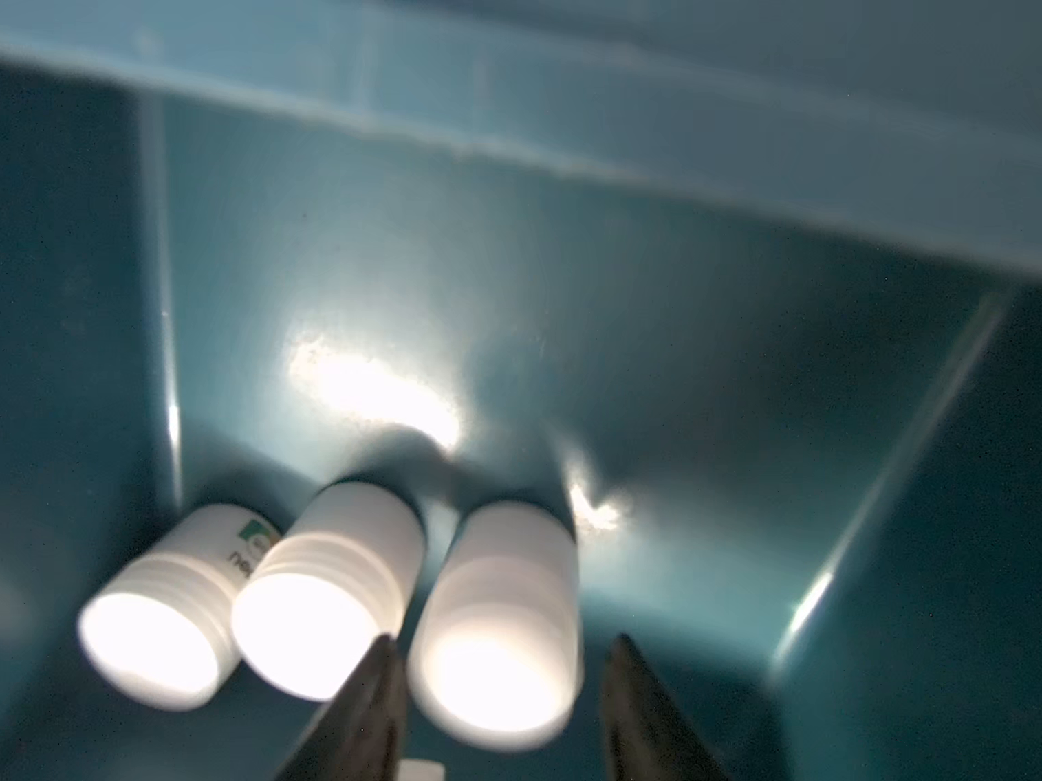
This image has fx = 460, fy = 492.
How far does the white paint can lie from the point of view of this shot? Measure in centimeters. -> About 9.2 centimetres
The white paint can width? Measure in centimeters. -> About 3.4 centimetres
